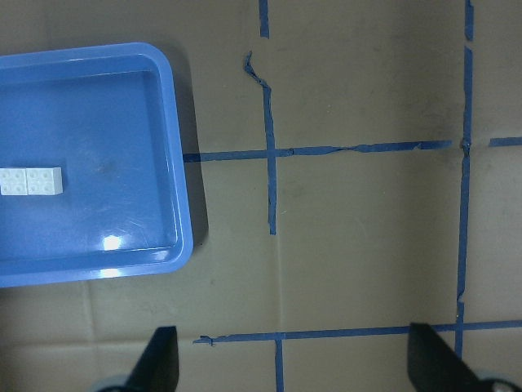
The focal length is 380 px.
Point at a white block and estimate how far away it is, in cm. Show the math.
Pixel: (13, 183)
Edge pixels: (13, 168), (13, 194)
Apparent size = 194 - 168 = 26 px
Physical size ~ 3.1 cm
Depth = focal length * physical size / apparent size = 380 * 3.1 / 26 = 45.3 cm
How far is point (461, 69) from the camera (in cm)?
44.7
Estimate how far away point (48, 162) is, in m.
0.46
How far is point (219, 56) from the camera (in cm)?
44.4
